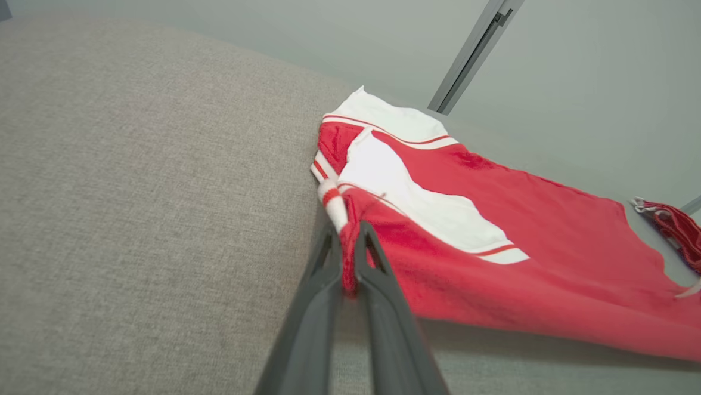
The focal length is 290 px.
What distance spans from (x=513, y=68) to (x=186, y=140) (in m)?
0.699

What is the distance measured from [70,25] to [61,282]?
30.8 cm

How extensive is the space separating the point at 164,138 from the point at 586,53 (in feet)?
2.685

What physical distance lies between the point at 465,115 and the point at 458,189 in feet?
1.772

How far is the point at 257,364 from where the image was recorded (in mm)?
144

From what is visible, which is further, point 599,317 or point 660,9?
point 660,9

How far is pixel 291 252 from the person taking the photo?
186mm

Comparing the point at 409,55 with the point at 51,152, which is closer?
the point at 51,152

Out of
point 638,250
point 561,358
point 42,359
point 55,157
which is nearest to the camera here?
point 42,359

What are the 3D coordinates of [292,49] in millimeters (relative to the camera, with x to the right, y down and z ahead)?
(-123, -314, 615)

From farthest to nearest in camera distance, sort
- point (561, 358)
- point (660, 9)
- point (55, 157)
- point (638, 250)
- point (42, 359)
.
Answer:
point (660, 9) > point (638, 250) > point (561, 358) > point (55, 157) > point (42, 359)

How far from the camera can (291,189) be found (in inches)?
8.64

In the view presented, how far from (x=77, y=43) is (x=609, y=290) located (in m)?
0.530

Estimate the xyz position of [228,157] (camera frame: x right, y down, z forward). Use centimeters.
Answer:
(-9.2, -3.0, 22.2)

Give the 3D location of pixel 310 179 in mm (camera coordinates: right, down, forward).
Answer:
(-32, -14, 233)

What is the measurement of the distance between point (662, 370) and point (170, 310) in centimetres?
37.0

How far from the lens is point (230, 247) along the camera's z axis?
0.175 metres

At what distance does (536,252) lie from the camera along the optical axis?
0.816ft

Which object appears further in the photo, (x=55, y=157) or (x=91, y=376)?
(x=55, y=157)

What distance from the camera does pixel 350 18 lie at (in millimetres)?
570

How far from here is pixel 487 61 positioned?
25.10 inches

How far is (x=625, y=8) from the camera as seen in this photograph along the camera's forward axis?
0.546m

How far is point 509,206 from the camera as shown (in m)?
0.289
